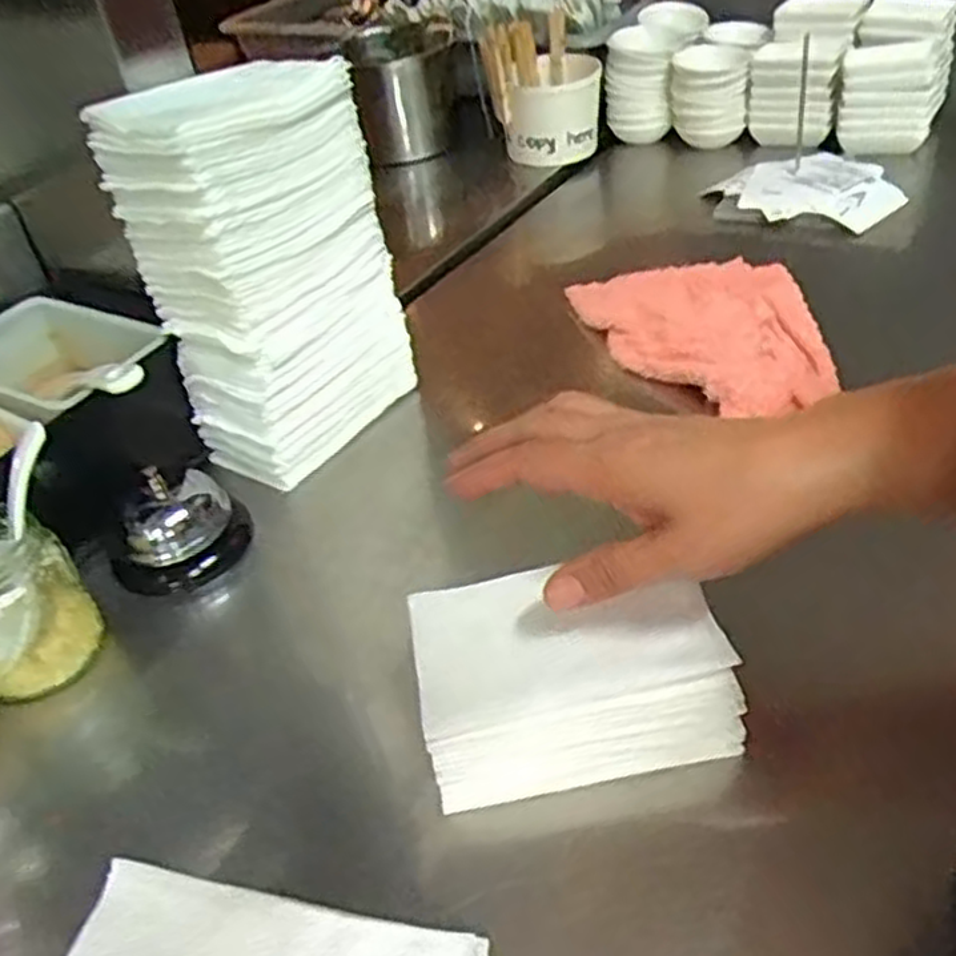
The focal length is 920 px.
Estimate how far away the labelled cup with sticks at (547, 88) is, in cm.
92.6
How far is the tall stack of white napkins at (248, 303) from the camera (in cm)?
56.0
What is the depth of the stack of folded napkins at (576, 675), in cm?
39.9
